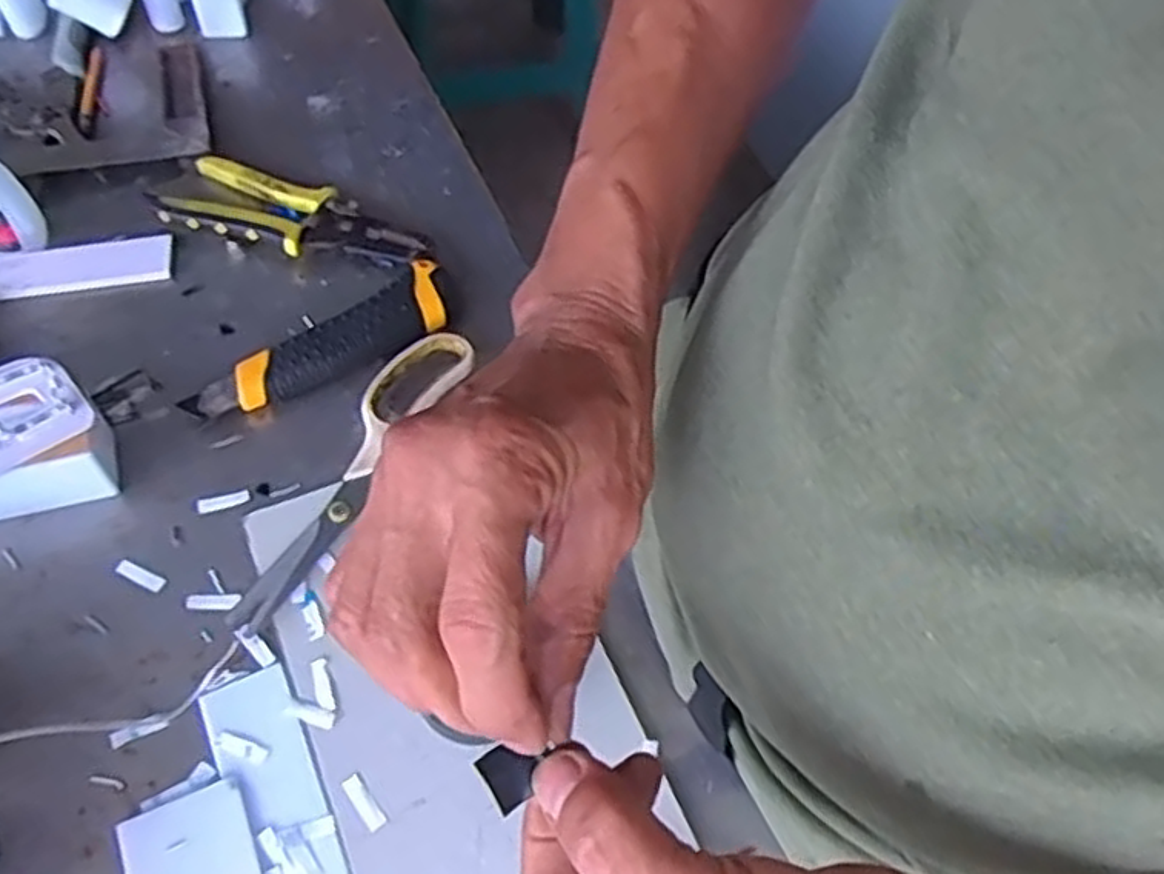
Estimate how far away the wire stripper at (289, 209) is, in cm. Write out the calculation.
Opposite edges: (161, 185), (432, 257)
Actual size parallel to the image plane ~ 17.2 cm
Size in the image = sqrt((432 - 161)**2 + (257 - 185)**2) = 280 px
Focal length ~ 960 px
Depth = focal length * actual size / size in the image = 960 * 17.2 / 280 = 59.0 cm
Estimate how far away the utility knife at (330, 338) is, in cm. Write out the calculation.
Opposite edges: (191, 415), (442, 272)
Actual size parallel to the image plane ~ 16.2 cm
Size in the image = sqrt((442 - 191)**2 + (415 - 272)**2) = 289 px
Depth = focal length * actual size / size in the image = 960 * 16.2 / 289 = 53.8 cm
